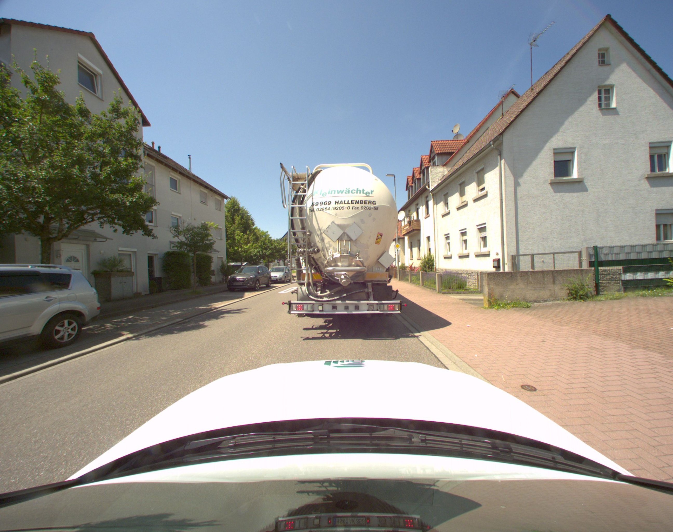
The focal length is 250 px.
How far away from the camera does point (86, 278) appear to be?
583 centimetres

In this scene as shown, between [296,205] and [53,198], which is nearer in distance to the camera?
[296,205]

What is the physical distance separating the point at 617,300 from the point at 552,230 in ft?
17.2

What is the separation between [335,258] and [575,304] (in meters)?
6.71

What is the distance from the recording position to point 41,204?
667 centimetres

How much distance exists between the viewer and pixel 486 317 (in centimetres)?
633

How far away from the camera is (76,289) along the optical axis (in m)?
5.53

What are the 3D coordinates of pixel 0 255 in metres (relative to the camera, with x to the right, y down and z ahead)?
(-11.65, -0.30, 8.62)

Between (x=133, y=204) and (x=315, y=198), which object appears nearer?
(x=315, y=198)

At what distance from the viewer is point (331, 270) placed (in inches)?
197

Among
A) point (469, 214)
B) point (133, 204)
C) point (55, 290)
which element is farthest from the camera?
point (469, 214)

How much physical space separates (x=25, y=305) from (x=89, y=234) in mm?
8278

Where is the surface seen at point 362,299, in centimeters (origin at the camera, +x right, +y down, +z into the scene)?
(44, 74, 534)

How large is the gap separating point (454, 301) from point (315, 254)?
242 inches

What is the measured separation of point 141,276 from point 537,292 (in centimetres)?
1795

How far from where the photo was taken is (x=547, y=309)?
6579 millimetres

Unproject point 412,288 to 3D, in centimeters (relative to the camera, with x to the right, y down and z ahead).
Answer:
(379, 126, 1344)

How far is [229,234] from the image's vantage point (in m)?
39.4

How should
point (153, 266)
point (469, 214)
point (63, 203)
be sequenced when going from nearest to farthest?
point (63, 203) → point (469, 214) → point (153, 266)

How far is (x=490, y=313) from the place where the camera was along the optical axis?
6754 millimetres

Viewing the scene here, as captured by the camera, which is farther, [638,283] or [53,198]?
[638,283]

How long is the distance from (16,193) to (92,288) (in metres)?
2.75

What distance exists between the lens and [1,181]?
5.58 m
